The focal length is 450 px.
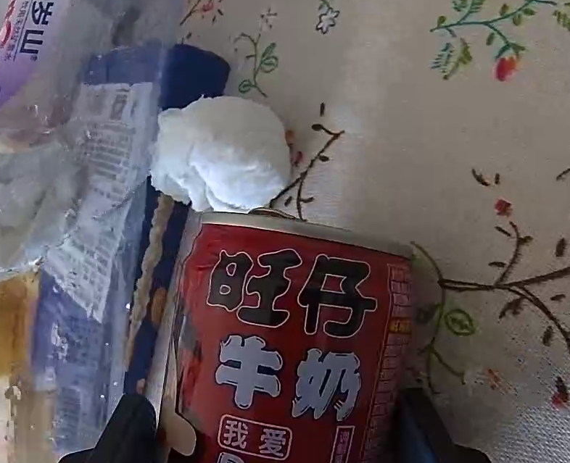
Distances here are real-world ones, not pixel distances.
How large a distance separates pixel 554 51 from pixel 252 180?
0.090 meters

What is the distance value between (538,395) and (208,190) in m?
0.108

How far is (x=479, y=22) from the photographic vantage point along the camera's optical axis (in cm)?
12.0

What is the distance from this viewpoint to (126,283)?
0.182 meters

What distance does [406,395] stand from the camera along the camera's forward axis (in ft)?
0.359

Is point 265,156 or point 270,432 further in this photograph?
point 265,156

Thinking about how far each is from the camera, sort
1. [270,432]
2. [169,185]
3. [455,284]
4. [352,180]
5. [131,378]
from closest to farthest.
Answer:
[270,432] → [455,284] → [352,180] → [169,185] → [131,378]

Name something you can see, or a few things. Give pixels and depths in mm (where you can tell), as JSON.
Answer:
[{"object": "white tissue ball", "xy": [219, 161], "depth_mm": 148}, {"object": "blue packet", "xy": [193, 74], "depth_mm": 188}, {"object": "crushed clear plastic bottle", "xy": [70, 117]}, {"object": "red milk can", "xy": [281, 422], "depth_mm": 91}]

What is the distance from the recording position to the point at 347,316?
94 mm

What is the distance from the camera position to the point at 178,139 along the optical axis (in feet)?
0.493

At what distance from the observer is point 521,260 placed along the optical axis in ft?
0.345

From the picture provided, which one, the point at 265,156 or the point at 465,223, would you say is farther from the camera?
the point at 265,156

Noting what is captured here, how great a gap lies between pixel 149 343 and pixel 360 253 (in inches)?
4.87

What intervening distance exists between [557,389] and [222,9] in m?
0.187

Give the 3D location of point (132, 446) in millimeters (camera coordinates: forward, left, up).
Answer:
(91, 29, -41)

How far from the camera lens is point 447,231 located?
4.73 inches

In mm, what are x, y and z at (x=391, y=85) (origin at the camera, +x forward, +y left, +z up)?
(139, -29, 40)

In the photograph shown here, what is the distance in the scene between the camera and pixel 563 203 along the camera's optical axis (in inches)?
3.94
